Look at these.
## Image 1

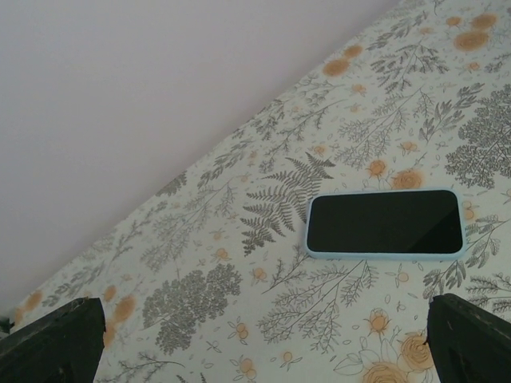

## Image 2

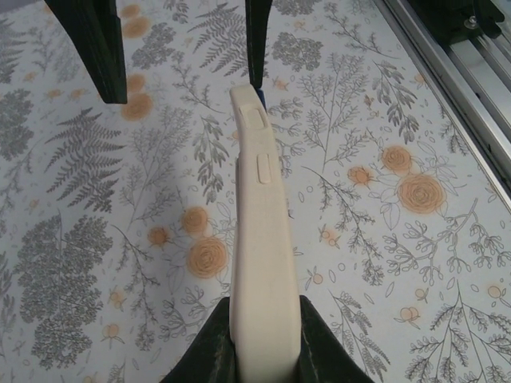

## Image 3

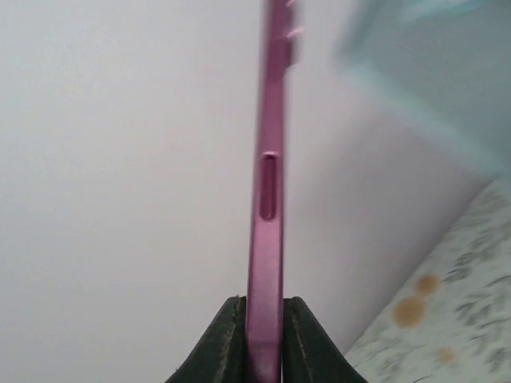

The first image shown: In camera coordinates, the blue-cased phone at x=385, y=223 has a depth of 347 mm.
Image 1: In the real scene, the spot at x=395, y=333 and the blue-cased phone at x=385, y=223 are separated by 104 mm, point to point.
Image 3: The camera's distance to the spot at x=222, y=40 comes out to 328 mm.
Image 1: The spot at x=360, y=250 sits 340 mm from the camera.
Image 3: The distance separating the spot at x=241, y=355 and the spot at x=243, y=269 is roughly 307 mm.
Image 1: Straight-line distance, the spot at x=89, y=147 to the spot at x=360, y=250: 359 mm.
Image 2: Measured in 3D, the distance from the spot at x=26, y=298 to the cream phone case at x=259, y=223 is 351 mm.
